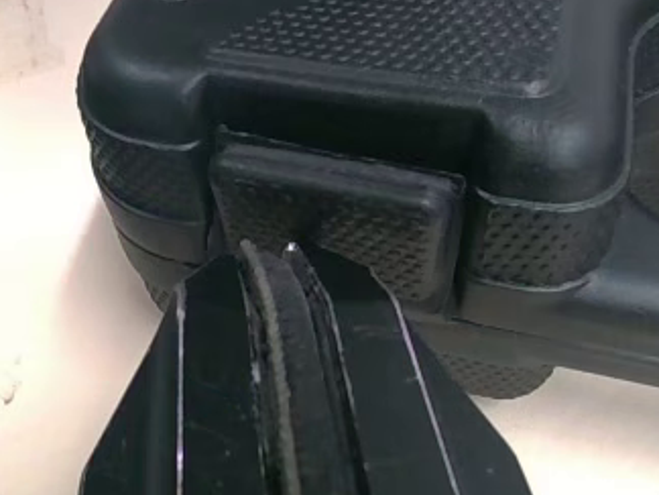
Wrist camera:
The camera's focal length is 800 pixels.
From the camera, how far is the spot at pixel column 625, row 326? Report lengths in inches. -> 4 inches
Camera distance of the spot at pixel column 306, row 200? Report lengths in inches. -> 4 inches
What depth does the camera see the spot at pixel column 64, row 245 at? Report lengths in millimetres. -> 154 millimetres
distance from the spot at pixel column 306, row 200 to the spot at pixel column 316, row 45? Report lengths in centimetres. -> 2 centimetres
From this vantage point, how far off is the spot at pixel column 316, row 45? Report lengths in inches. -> 4 inches
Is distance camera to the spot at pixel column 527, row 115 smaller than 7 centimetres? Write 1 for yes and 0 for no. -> 0
